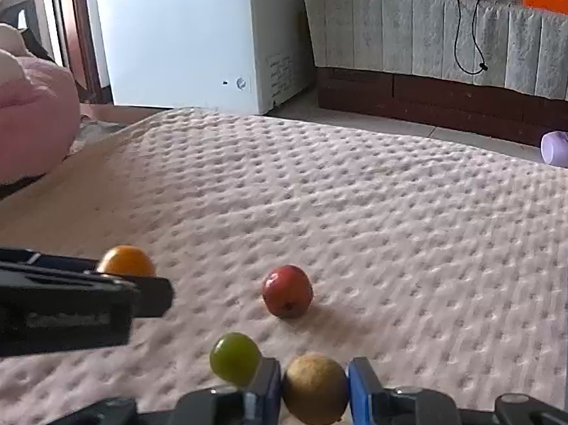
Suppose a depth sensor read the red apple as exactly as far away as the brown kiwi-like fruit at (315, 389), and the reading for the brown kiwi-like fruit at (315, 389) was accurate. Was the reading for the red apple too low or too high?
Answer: Too low.
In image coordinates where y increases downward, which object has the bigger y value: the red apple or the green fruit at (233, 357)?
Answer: The green fruit.
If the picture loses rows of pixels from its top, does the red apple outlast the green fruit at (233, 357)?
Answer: No.
